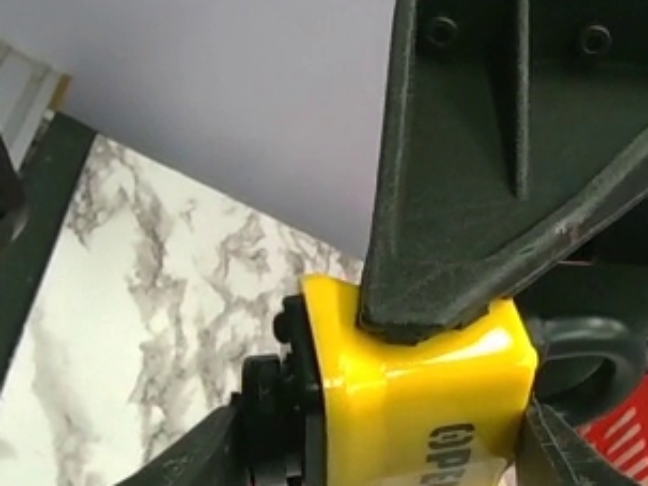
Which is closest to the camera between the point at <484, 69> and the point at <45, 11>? The point at <484, 69>
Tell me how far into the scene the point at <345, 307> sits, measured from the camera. Approximately 12.8 centimetres
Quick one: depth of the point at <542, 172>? Approximately 14.4 centimetres
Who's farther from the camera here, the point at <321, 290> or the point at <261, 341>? The point at <261, 341>
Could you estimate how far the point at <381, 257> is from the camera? Approximately 13.0 centimetres
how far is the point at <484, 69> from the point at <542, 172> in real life Approximately 3.1 centimetres
